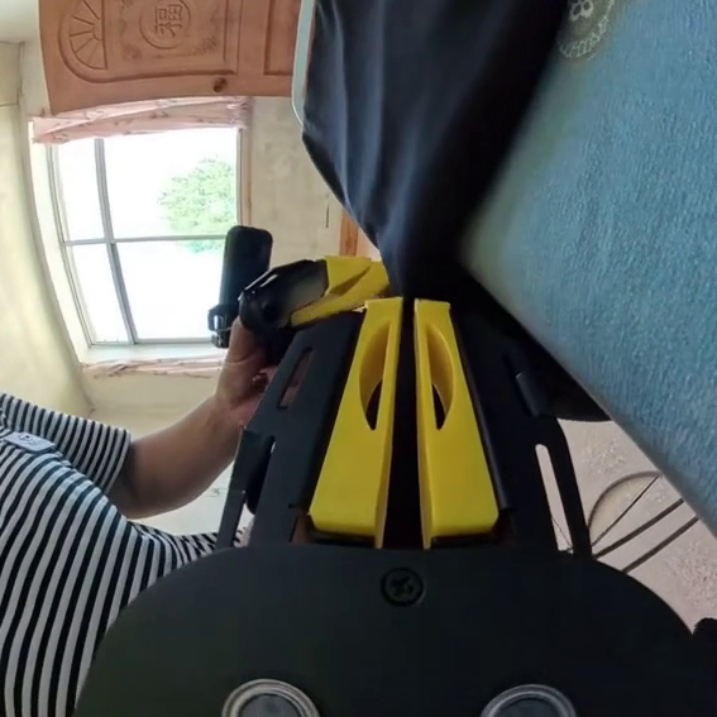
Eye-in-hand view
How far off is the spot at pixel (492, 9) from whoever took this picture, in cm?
Approx. 8.4 cm
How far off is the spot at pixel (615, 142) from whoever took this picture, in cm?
Approx. 6.7 cm
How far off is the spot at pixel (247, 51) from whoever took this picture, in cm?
Approx. 121.3 cm
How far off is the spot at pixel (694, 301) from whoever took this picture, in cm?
Approx. 5.2 cm
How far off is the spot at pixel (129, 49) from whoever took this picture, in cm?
Approx. 106.2 cm
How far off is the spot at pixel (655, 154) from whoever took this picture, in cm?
Approx. 5.6 cm
